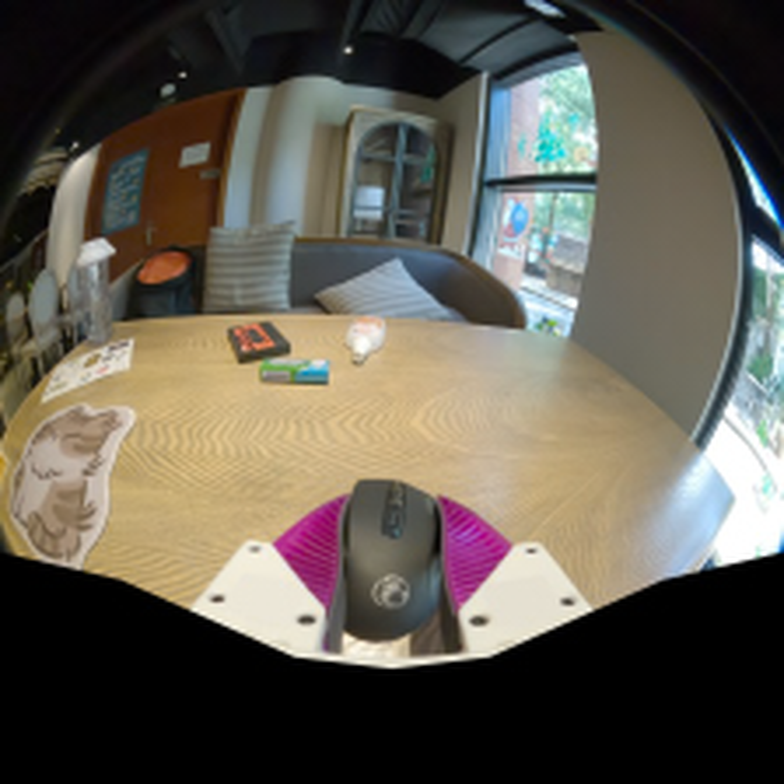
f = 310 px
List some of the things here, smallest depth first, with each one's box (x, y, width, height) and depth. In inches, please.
green box: [259, 357, 70, 28], 13.9 in
black and red box: [228, 322, 62, 42], 16.5 in
black backpack: [130, 245, 70, 73], 39.1 in
striped pillow: [203, 220, 91, 95], 46.3 in
striped pillow: [315, 259, 140, 63], 50.2 in
gray sofa: [112, 238, 413, 91], 52.2 in
wooden display cabinet: [340, 108, 112, 137], 75.8 in

